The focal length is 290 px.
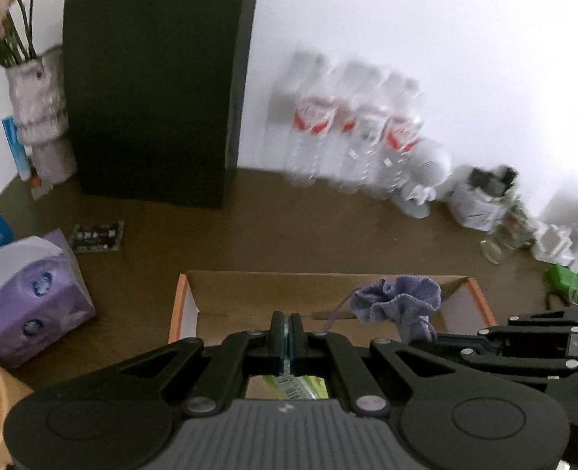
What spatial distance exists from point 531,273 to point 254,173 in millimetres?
606

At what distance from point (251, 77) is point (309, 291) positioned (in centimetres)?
33.0

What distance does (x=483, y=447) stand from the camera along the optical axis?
35mm

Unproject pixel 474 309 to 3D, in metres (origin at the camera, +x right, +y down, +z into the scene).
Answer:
(0.220, 0.086, 0.286)

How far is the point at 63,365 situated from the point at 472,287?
1.536 ft

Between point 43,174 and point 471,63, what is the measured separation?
766 millimetres

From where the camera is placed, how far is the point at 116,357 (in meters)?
0.237

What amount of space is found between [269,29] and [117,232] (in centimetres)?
35.8

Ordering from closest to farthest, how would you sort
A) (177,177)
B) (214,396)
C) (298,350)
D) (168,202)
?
(214,396) → (298,350) → (177,177) → (168,202)

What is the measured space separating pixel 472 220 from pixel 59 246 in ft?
2.181

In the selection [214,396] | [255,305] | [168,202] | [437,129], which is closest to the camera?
[214,396]

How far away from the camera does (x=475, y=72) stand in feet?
1.204

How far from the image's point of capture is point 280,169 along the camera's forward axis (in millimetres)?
513

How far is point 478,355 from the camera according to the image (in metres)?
0.121

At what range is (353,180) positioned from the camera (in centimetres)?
49.4

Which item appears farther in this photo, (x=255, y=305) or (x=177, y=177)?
(x=177, y=177)

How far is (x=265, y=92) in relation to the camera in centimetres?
42.0

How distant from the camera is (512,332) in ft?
0.406

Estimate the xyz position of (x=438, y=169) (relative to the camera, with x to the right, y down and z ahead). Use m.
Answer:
(0.251, -0.112, 0.434)

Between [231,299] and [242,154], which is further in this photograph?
[242,154]

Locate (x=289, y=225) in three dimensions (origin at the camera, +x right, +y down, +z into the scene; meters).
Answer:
(0.001, -0.014, 0.421)

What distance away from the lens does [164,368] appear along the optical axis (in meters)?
0.070

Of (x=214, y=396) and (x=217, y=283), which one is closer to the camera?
(x=214, y=396)
